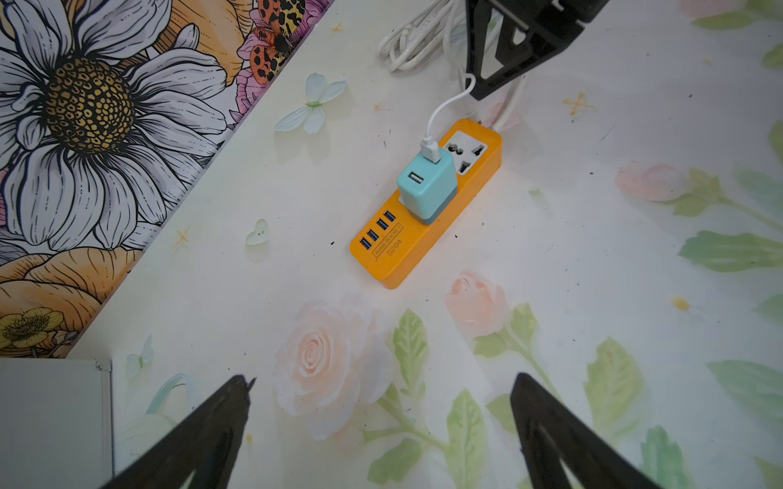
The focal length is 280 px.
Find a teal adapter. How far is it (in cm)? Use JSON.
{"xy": [425, 186], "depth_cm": 19.3}
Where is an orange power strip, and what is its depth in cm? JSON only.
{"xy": [394, 258], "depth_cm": 23.3}
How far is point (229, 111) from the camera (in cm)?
45.9
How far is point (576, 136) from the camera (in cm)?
24.9
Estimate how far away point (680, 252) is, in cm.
19.3
